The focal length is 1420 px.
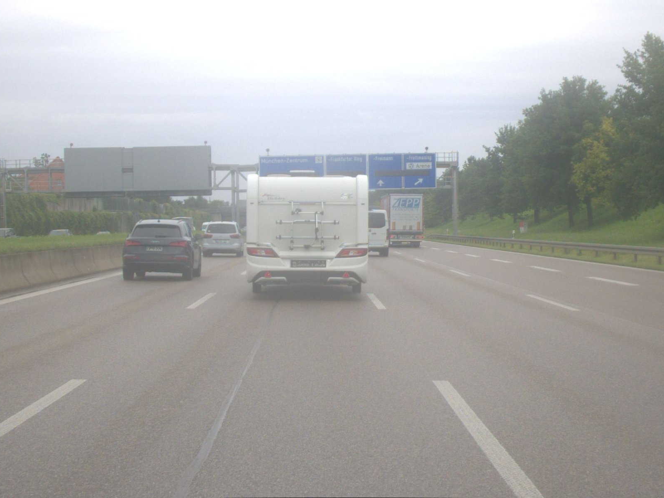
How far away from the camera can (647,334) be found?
20.2 metres

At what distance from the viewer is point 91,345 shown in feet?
58.8

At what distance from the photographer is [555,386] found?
1370 cm

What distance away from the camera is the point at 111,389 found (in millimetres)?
13179

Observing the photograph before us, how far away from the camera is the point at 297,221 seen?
27.1 metres

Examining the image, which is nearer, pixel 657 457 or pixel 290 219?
pixel 657 457

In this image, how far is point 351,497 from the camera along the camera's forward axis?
806cm

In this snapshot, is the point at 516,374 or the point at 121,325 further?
the point at 121,325

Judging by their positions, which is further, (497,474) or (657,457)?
(657,457)

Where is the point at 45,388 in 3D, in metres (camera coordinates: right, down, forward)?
(-2.66, 1.29, 13.20)

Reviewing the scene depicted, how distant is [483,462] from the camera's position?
9306mm

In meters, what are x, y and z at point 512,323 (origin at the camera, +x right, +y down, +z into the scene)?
(2.83, 1.16, 22.31)

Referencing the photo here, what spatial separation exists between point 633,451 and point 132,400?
4.63 metres

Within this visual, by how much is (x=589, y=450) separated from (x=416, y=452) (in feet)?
3.92

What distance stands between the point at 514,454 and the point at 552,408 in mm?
2417

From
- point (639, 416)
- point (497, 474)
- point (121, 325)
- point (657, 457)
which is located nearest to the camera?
point (497, 474)

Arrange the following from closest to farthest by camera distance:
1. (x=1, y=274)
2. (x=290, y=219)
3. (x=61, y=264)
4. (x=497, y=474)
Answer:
(x=497, y=474) < (x=290, y=219) < (x=1, y=274) < (x=61, y=264)

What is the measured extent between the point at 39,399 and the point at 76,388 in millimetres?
917

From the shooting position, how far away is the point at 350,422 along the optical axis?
11.1m

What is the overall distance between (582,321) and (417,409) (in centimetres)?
1201

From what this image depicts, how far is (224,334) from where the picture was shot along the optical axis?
19724mm

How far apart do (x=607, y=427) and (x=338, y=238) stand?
16.1 metres

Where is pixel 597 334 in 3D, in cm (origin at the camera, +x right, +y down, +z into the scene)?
(378, 121, 2027)
